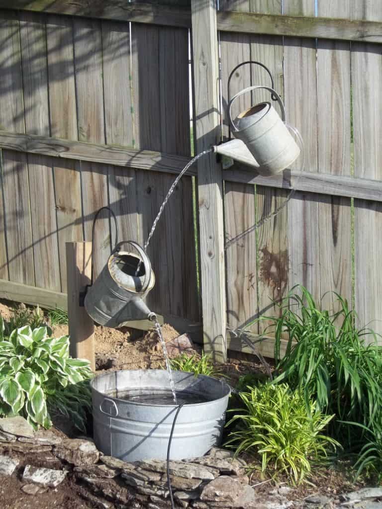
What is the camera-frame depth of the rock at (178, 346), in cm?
431.2
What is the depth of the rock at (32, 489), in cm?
320.5
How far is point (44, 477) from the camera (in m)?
3.260
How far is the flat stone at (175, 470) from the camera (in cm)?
313.1
